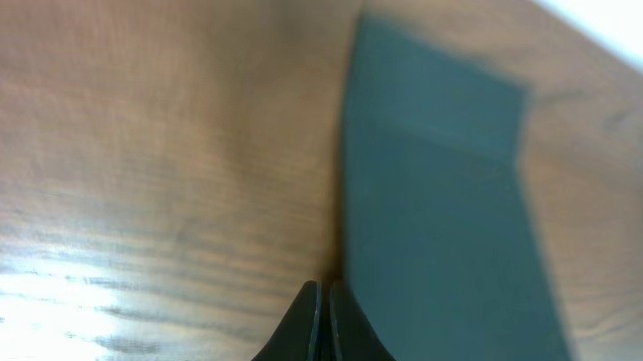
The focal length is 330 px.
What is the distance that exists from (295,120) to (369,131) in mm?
56

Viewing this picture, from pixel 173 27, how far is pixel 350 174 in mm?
140

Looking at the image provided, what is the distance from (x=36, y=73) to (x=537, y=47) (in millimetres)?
390

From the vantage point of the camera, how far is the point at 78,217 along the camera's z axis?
17.3cm

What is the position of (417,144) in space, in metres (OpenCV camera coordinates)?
(0.074, -0.028, 0.253)

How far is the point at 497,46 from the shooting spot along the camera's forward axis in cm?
29.2

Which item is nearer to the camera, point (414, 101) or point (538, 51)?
point (414, 101)

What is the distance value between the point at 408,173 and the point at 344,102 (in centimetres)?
7.0

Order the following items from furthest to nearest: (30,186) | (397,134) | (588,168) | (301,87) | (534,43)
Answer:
1. (588,168)
2. (534,43)
3. (397,134)
4. (301,87)
5. (30,186)

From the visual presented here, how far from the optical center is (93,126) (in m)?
0.17

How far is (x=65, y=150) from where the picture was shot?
0.552 feet

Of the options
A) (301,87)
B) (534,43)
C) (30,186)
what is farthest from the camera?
(534,43)

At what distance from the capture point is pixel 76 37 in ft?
0.55

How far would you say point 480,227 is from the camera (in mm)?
277

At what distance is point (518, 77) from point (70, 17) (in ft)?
1.13

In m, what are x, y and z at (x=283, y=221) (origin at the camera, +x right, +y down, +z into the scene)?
(-0.026, 0.028, 0.221)

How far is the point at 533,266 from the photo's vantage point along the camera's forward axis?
0.32 m

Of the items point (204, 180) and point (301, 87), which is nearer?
point (204, 180)

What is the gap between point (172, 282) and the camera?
195 millimetres

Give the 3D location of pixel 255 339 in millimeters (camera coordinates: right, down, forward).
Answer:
(-44, 107, 220)

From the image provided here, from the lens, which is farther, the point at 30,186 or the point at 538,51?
the point at 538,51

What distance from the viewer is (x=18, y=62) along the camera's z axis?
0.16 m
